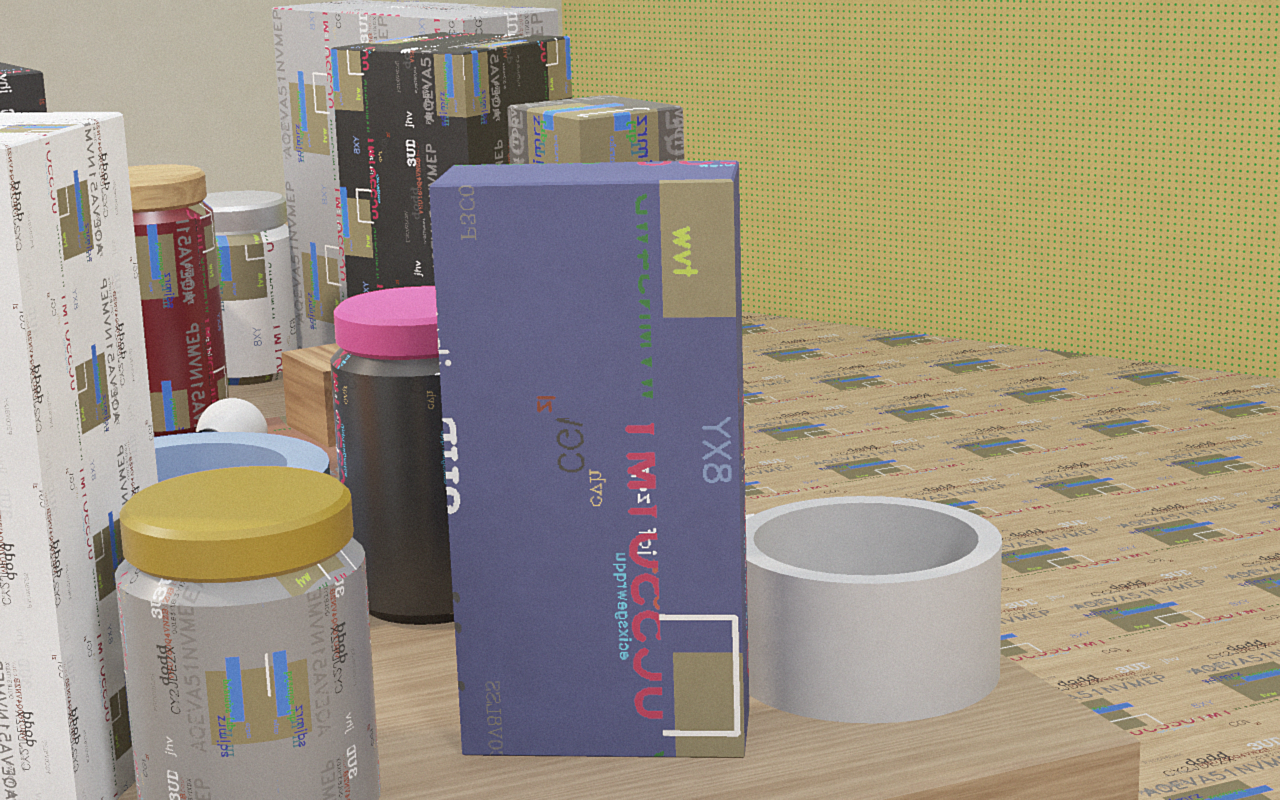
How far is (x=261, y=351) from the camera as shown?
112.6cm

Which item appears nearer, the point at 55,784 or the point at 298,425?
the point at 55,784

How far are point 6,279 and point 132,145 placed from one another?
336.4 cm

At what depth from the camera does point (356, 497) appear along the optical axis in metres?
0.77

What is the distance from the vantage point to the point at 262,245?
111.4 centimetres

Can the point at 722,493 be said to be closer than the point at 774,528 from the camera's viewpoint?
Yes

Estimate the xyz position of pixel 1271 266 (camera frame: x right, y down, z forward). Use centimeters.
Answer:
(118.5, -25.0, 393.3)

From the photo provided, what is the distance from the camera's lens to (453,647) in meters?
0.75

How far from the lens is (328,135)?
42.66 inches

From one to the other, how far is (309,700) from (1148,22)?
3.63 m

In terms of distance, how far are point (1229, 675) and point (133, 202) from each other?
1.93 metres

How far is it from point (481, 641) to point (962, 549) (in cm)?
17.9

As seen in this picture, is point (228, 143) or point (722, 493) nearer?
point (722, 493)

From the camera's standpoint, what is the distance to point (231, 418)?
3.140ft

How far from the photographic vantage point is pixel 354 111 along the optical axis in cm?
87.7

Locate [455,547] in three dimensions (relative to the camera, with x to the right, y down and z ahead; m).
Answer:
(-0.057, 0.045, 0.646)

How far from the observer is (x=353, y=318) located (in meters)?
0.75

